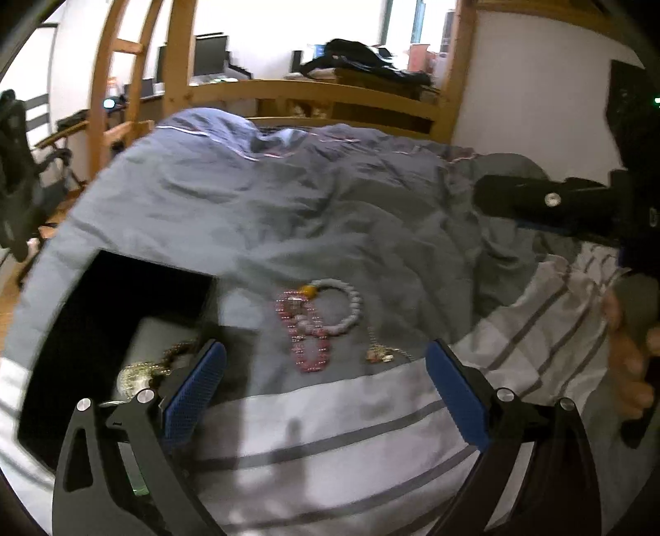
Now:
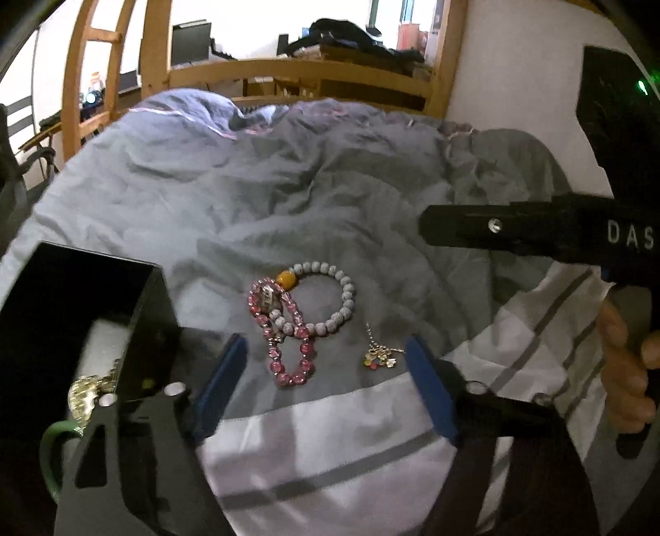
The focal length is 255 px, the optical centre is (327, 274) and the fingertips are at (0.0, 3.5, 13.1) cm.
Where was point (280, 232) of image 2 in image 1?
[302, 253]
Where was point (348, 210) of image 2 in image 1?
[358, 236]
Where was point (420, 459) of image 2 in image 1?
[409, 433]
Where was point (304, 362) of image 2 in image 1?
[320, 355]
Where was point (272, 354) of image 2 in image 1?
[295, 349]
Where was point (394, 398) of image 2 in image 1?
[389, 385]
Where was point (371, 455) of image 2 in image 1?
[369, 426]
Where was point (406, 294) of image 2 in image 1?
[402, 306]
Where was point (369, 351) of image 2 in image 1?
[370, 349]
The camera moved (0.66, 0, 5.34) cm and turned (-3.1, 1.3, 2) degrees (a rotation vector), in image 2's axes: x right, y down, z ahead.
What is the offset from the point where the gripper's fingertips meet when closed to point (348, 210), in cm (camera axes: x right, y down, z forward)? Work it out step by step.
Same point in image 1: (358, 236)
Lens distortion: too large to triangulate
Depth ≈ 25.8 cm
Right of the camera = (x - centre x) * depth / focal length = (348 - 327) * 25.8 / 255 = 2.1 cm
Down from the camera = (y - centre y) * depth / focal length = (210 - 274) * 25.8 / 255 = -6.5 cm
Offset = (right, down, depth) - fingertips = (2.1, -6.5, 25.8) - (0.0, 3.5, 13.1) = (2.1, -10.0, 12.7) cm
Would closing now pinch that exact spot? no
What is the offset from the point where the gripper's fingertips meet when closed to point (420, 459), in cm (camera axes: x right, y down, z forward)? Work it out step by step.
Same point in image 1: (409, 433)
Lens distortion: too large to triangulate
Depth ≈ 11.8 cm
Right of the camera ≈ 5.7 cm
Down from the camera ≈ 11.3 cm
Offset = (right, down, depth) - fingertips = (5.7, 11.3, 11.8) - (0.0, 3.5, 13.1) = (5.7, 7.8, -1.3) cm
Would closing now pinch that exact spot? no
